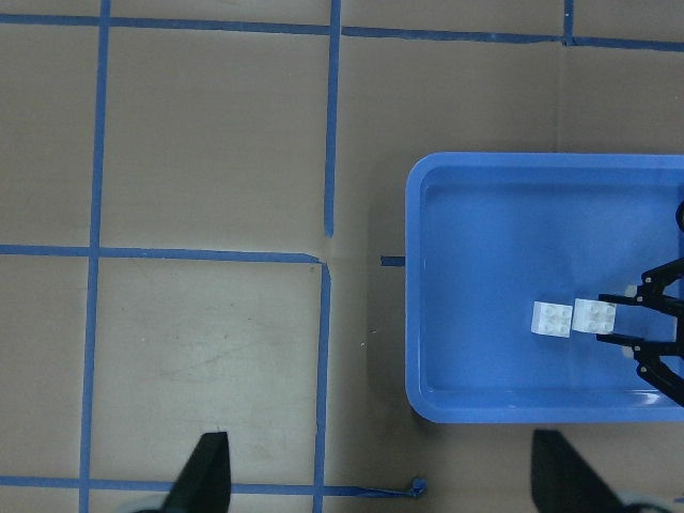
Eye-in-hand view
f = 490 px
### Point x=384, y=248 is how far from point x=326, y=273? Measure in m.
approximately 0.067 metres

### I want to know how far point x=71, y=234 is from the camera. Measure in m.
approximately 0.522 metres

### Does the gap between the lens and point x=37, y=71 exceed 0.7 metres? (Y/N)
N

